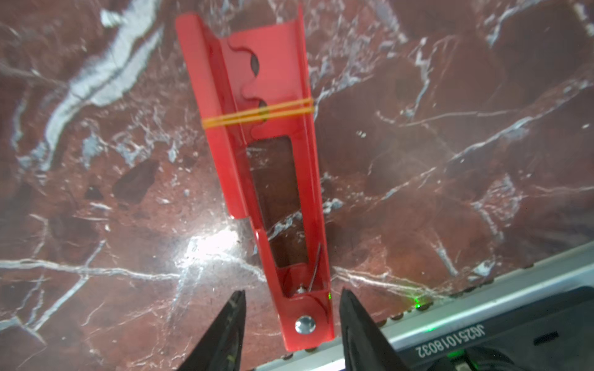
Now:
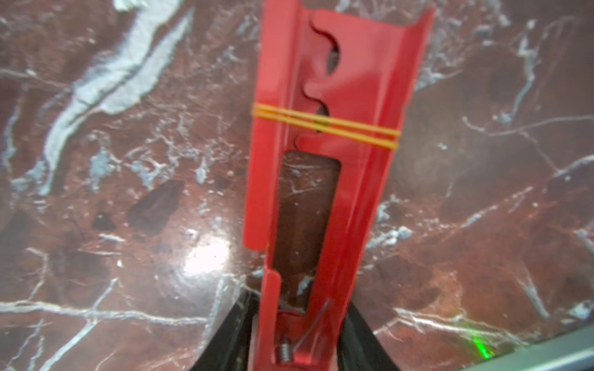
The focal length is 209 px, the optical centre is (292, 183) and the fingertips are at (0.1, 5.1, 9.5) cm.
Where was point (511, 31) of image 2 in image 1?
[409, 46]
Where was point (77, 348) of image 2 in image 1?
[72, 300]
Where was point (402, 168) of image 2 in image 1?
[332, 152]
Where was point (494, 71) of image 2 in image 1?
[398, 76]
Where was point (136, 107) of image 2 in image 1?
[119, 100]
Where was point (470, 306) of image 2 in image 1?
[393, 265]
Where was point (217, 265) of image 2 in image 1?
[187, 229]
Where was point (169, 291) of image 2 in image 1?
[148, 251]
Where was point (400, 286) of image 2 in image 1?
[336, 248]
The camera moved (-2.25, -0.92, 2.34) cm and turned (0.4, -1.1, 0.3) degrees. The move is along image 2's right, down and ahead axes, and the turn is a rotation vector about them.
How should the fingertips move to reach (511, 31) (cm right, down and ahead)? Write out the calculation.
Match in image 1: (409, 46)
Lens distortion: small
Without the rotation = (409, 46) rotated by (-0.4, 1.1, -0.3) degrees = (413, 46)
Shift in x = 413 - 511 = -98 px
Pixels from centre = 413 - 292 = 121 px
Depth = (focal length * move right - pixels from centre * move ahead) / shift = (209 * (-2.25) - 121 * 2.34) / (-98) = (-470.25 - 283.14) / (-98) = -753.39 / (-98) = 7.7 cm
Right of the camera ≈ 8.1 cm
Down from the camera ≈ -5.2 cm
Offset = (right, down, depth) - fingertips = (8.1, -5.2, 7.7) - (0.1, 5.1, 9.5) = (8.0, -10.3, -1.8) cm
Between the fingers? no
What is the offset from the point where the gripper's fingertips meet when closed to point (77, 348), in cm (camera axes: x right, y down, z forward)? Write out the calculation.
Match in image 1: (72, 300)
Lens distortion: small
Without the rotation = (72, 300) rotated by (-0.4, 1.1, -0.3) degrees = (80, 301)
Shift in y = 301 - 348 = -47 px
Pixels from centre = 301 - 183 = 118 px
Depth = (focal length * move down - pixels from centre * move ahead) / shift = (209 * (-0.92) - 118 * 2.34) / (-47) = (-192.28 - 276.12) / (-47) = -468.4 / (-47) = 10.0 cm
Right of the camera ≈ -10.3 cm
Down from the camera ≈ 7.4 cm
Offset = (right, down, depth) - fingertips = (-10.3, 7.4, 10.0) - (0.1, 5.1, 9.5) = (-10.4, 2.3, 0.5) cm
Between the fingers? no
